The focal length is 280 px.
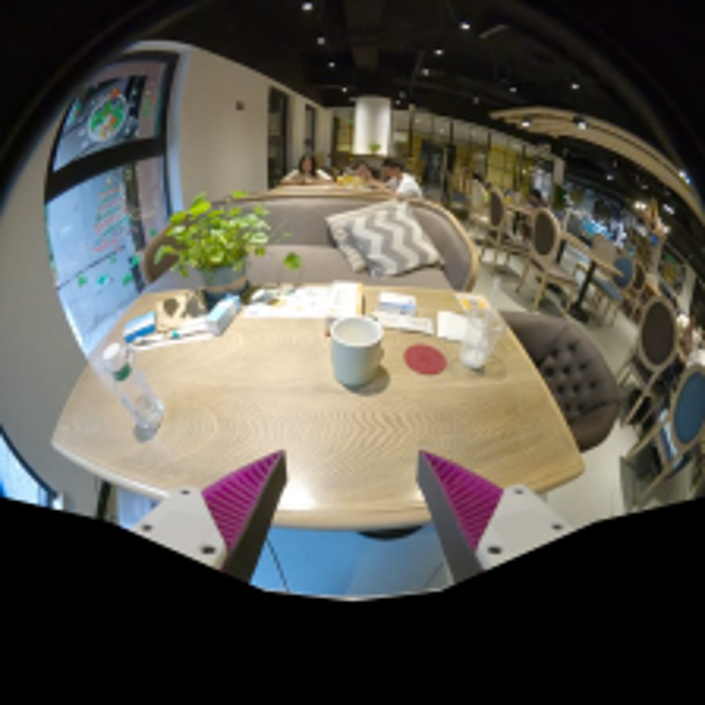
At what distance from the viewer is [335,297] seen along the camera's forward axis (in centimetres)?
61.8

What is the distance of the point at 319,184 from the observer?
263.1 cm

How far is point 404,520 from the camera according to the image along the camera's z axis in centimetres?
31.2

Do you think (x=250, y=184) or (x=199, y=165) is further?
(x=250, y=184)

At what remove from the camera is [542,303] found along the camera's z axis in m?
2.344

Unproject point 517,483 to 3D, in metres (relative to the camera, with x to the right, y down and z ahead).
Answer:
(0.262, 0.209, 0.341)

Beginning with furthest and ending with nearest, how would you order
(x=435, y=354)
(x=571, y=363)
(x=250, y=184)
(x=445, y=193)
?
(x=445, y=193)
(x=250, y=184)
(x=571, y=363)
(x=435, y=354)

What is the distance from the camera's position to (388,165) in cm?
231.7

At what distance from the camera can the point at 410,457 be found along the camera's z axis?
38.5cm

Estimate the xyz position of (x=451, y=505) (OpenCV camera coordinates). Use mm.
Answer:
(41, 63, 95)

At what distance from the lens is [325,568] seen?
2.439 ft

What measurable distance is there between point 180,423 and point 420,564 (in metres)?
0.925

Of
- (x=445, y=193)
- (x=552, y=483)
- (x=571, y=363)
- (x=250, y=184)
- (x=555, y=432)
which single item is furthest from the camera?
(x=445, y=193)

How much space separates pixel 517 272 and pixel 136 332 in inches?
144.77

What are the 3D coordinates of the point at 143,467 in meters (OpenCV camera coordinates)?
(-0.345, 0.191, 0.318)

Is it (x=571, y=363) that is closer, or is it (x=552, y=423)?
(x=552, y=423)

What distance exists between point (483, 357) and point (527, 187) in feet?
22.899

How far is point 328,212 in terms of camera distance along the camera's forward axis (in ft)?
4.723

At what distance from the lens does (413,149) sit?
466.8 centimetres

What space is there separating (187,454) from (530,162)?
7.564 metres

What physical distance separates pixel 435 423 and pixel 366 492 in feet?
0.552

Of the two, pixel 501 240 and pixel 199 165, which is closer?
pixel 199 165

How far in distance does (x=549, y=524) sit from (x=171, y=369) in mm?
623
